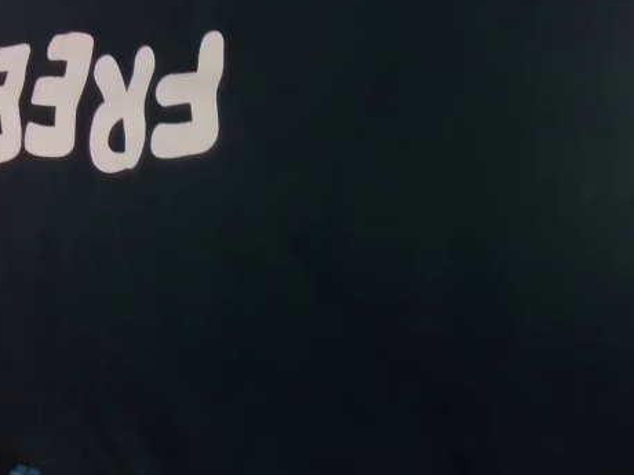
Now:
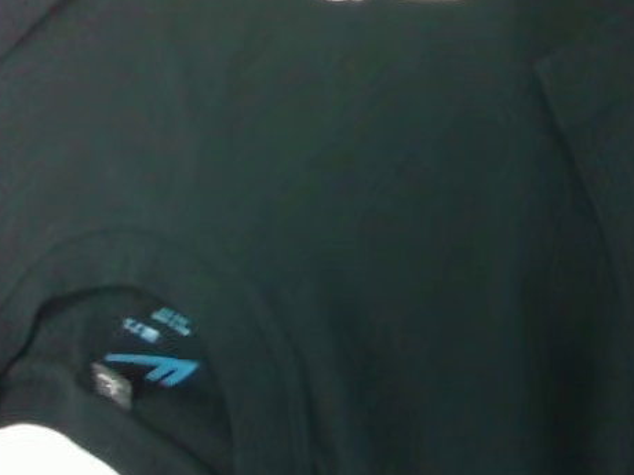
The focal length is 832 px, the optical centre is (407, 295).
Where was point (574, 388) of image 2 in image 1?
[342, 448]
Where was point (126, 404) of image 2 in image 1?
out of view
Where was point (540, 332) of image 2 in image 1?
[310, 407]
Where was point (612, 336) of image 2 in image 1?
[361, 397]
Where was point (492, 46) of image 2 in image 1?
[235, 184]
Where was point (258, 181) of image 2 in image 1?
[76, 334]
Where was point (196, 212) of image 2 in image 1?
[31, 374]
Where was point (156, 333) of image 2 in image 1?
out of view
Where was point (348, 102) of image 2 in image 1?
[136, 253]
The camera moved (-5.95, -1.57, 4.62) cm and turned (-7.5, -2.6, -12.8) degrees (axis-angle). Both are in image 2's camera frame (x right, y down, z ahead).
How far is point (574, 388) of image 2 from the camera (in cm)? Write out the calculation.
Same point in image 1: (342, 448)
Lens distortion: small
Corrected for the turn = (342, 448) rotated by (7.5, 2.6, 12.8) degrees = (361, 324)
Shift in x = 361 − 574 = -213 px
Pixels from centre = 361 − 407 = -46 px
Depth = (focal length × move right − pixels from centre × move ahead) / shift = (832 × (-5.95) − (-46) × 4.62) / (-213) = (-4950.4 − (-212.52)) / (-213) = -4737.88 / (-213) = 22.2 cm
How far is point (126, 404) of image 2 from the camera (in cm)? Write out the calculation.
Same point in image 1: out of view, so can't triangulate
Depth ≈ 30.6 cm
